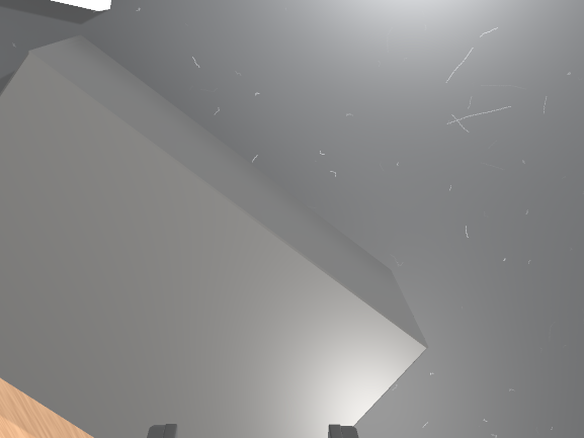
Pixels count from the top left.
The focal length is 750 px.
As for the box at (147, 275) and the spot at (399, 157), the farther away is the spot at (399, 157).
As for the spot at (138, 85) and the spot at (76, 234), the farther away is the spot at (138, 85).
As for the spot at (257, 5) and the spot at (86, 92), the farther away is the spot at (257, 5).
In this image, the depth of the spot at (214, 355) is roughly 12.8 inches.
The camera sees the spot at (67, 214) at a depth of 11.9 inches.
